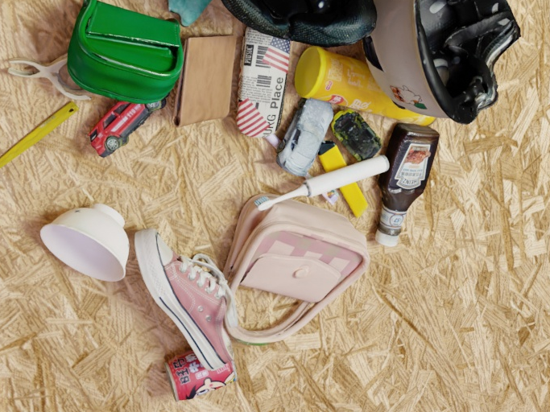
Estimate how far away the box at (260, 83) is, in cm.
98.9
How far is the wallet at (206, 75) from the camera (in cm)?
94.0
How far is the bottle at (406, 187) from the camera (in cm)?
114.3
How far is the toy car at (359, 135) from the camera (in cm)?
108.4
